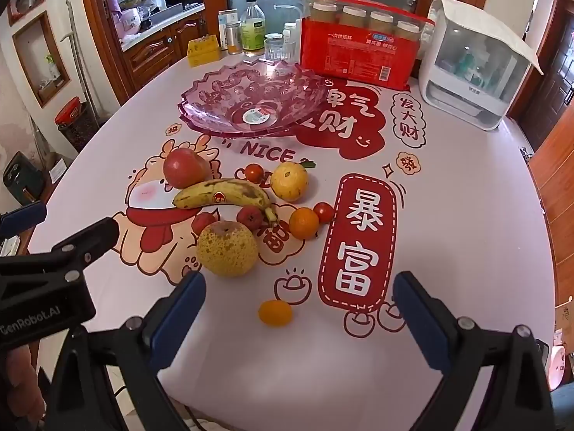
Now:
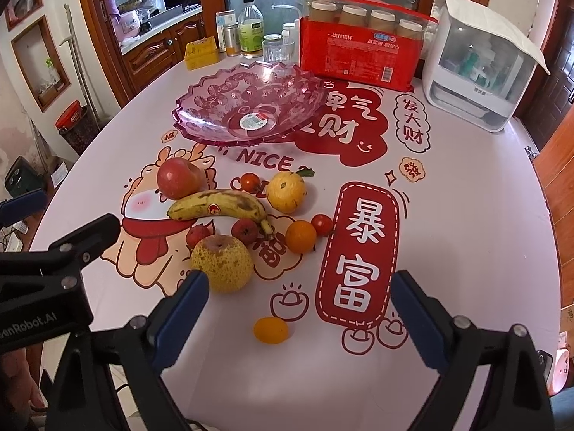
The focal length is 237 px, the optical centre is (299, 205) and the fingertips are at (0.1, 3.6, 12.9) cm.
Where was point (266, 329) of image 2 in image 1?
[270, 312]
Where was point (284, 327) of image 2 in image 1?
[288, 310]
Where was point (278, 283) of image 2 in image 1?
[282, 268]
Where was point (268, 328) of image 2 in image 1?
[272, 311]
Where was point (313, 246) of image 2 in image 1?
[315, 232]
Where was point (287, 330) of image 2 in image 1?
[291, 313]
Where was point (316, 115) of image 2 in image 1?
[317, 111]
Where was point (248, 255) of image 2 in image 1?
[254, 240]
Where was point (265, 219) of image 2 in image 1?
[269, 207]
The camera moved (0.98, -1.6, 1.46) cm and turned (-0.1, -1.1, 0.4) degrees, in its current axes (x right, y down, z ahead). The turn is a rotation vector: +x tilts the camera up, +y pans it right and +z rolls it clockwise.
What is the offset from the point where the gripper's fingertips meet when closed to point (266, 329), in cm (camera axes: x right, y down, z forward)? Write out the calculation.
In image 1: (270, 312)
Lens distortion: too large to triangulate
Estimated depth ≈ 22.3 cm
Right of the camera ≈ -3.4 cm
Down from the camera ≈ 13.0 cm
Offset = (right, down, depth) - fingertips = (-3.4, 13.0, 22.3) - (0.1, 3.6, 12.9) = (-3.5, 9.4, 9.4) cm
If I closed now, would that point be between the fingertips? no
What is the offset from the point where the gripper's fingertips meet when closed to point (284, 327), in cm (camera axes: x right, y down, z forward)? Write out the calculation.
In image 1: (288, 310)
Lens distortion: too large to triangulate
Estimated depth ≈ 22.8 cm
Right of the camera ≈ -1.6 cm
Down from the camera ≈ 12.9 cm
Offset = (right, down, depth) - fingertips = (-1.6, 12.9, 22.8) - (0.1, 3.6, 12.9) = (-1.7, 9.3, 9.9) cm
If I closed now, would that point be between the fingertips? no
